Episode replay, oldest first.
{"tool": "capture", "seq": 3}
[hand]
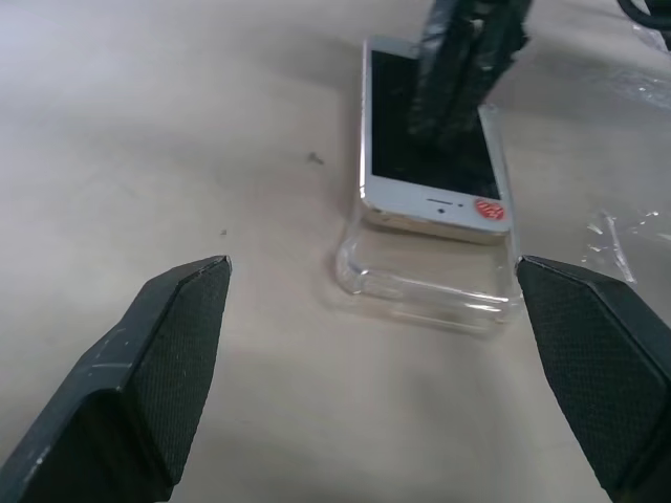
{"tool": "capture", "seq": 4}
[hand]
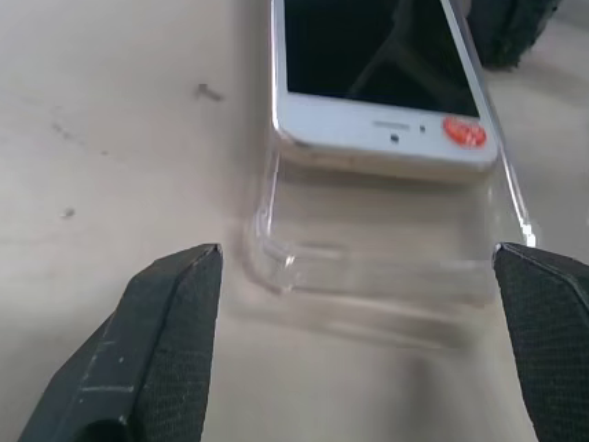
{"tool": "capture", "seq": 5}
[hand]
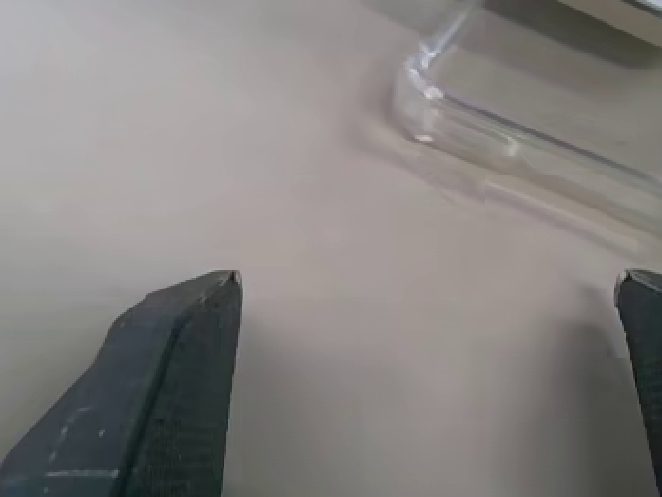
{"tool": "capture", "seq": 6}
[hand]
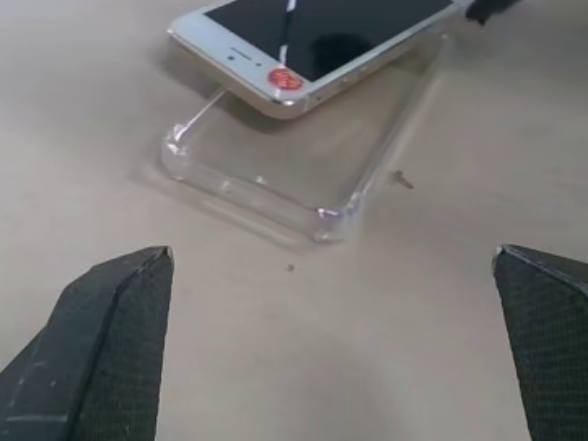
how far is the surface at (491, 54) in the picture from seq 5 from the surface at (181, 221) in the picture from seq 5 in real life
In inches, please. 2.6 in
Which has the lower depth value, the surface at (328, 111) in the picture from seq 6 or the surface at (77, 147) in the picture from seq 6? The surface at (77, 147) in the picture from seq 6
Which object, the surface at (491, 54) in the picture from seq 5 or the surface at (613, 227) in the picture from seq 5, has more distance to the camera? The surface at (491, 54) in the picture from seq 5
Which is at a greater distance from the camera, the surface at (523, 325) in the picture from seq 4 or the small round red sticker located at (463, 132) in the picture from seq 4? The small round red sticker located at (463, 132) in the picture from seq 4
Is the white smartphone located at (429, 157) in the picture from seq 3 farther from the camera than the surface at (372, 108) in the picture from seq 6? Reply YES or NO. NO
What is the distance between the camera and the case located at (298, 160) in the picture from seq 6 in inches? 7.1 in
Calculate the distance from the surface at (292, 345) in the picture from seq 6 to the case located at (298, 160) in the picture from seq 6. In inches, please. 2.5 in
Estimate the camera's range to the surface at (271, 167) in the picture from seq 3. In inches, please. 6.1 in
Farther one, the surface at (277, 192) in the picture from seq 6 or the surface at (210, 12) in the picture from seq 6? The surface at (210, 12) in the picture from seq 6
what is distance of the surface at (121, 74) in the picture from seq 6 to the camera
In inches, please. 7.6 in
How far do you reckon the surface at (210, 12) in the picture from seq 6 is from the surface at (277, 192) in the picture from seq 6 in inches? 2.8 in
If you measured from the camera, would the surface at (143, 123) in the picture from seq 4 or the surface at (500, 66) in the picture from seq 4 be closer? The surface at (143, 123) in the picture from seq 4
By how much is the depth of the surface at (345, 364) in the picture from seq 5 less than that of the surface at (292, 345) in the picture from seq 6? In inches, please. 1.3 in
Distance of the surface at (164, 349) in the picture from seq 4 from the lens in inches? 2.7 in
